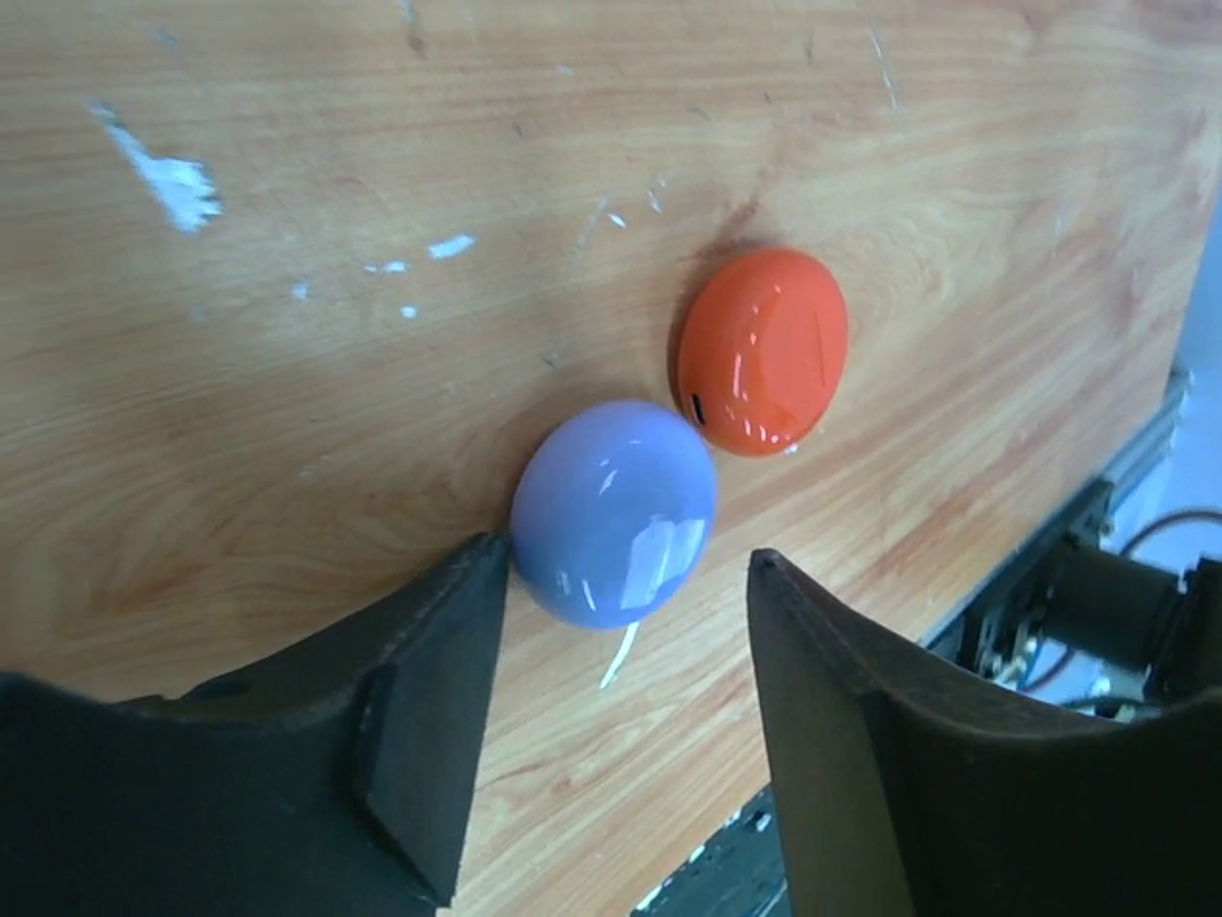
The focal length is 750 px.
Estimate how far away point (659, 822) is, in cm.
23.1
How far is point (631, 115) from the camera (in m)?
0.143
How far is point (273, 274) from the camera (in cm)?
10.8
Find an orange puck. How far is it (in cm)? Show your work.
Pixel: (766, 329)
Edge pixels: (762, 251), (762, 453)
Span in the image = 453 − 251 = 202 px
Actual span ≈ 4.6 cm
Distance = focal length × actual span ÷ span in the image = 750 × 4.6 ÷ 202 = 17.1 cm
